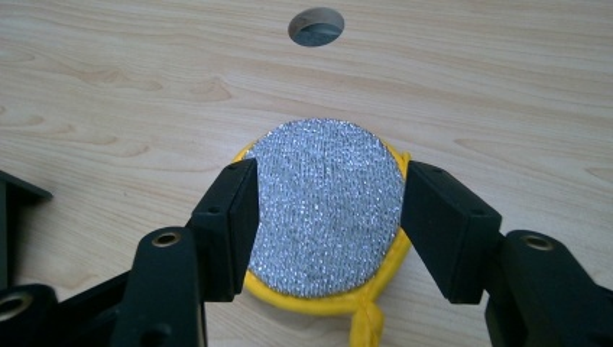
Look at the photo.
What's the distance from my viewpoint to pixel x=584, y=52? The photo places pixel x=584, y=52 at a depth of 224 mm.
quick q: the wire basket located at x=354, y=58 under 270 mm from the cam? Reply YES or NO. The camera can't see the wire basket from here.
